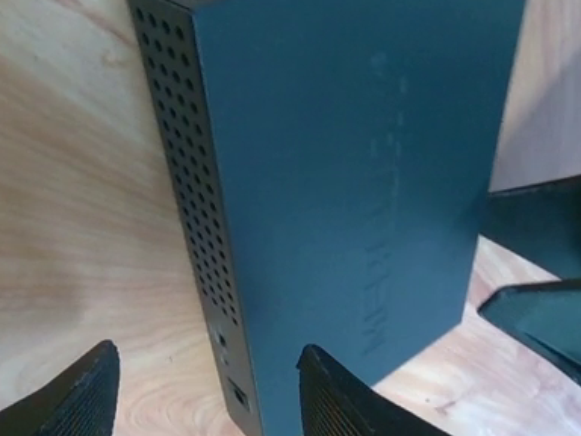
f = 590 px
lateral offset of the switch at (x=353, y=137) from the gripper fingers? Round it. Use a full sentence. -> I need to move sideways to line up with the switch at (x=353, y=137), and the move is 0.03 metres right.
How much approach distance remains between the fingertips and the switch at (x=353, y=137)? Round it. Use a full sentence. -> Projected onto the approach axis, the distance from the fingertips to the switch at (x=353, y=137) comes to 0.03 metres.
